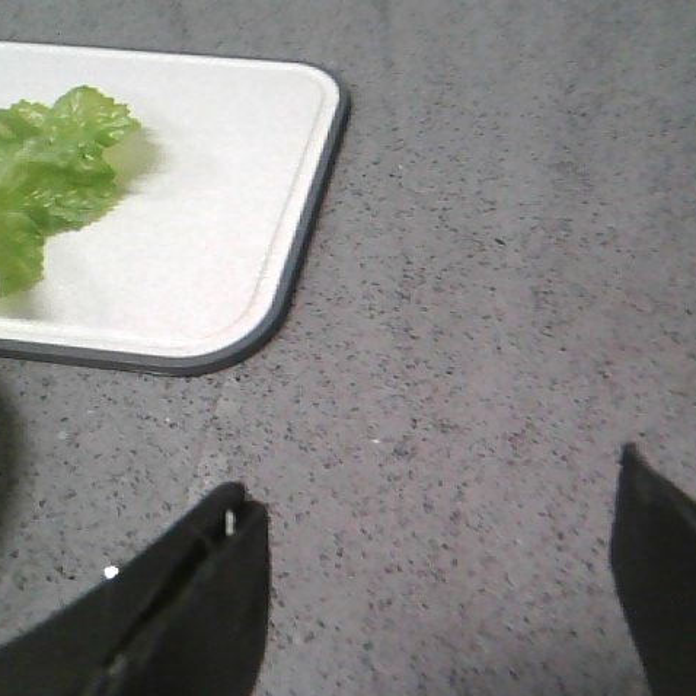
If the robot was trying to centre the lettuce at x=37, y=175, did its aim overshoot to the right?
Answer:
yes
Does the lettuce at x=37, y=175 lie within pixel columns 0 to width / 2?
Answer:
yes
